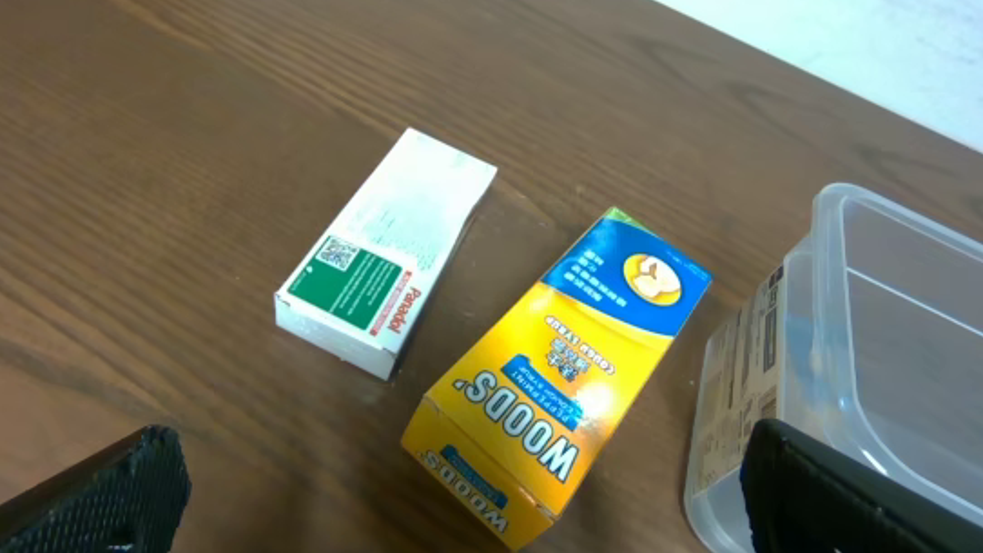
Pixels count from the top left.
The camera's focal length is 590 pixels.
**Should the TCP slide left or right to align with the container @ (871, 347)?**
right

**Could you tell me how far to the left or right the yellow box @ (521, 414) is from the fingers? Use cm.**
right by 2.4 centimeters

**Along the line the hand is pointing, how far ahead of the fingertips does the yellow box @ (521, 414) lie? Use cm.**
8.2 centimeters

**How far should I advance the hand so its fingertips are level with the container @ (871, 347)? Use cm.**
12.7 centimeters

